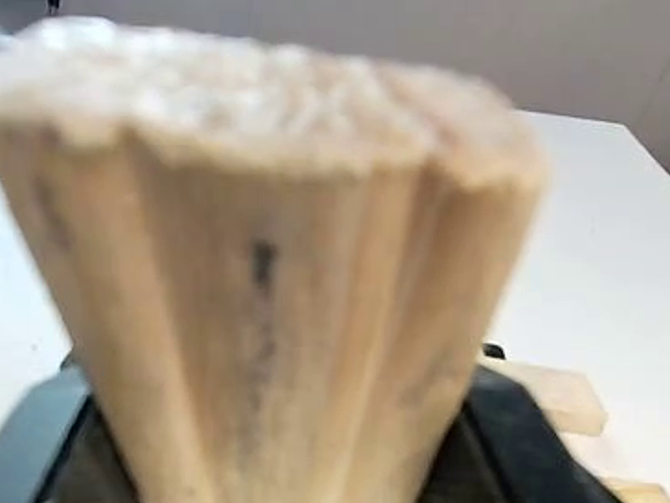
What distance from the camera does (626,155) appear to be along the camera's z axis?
68.0 cm

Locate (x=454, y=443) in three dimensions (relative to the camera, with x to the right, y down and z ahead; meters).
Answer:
(0.014, 0.023, 0.066)

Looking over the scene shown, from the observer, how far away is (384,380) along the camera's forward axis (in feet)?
0.206

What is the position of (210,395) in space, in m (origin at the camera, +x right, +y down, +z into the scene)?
(-0.014, 0.016, 0.060)

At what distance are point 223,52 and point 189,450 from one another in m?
0.047

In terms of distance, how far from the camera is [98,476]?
0.060 m

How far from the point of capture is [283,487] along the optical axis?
67 mm

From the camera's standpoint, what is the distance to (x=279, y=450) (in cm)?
6.4

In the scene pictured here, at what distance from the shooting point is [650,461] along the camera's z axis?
1.040 ft

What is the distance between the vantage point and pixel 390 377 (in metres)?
0.063

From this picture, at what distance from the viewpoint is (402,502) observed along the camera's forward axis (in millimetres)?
74

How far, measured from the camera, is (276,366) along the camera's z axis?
5.9 cm

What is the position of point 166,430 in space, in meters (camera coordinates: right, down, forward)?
(-0.020, 0.021, 0.063)

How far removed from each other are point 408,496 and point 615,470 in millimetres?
284

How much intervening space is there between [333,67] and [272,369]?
0.035 metres
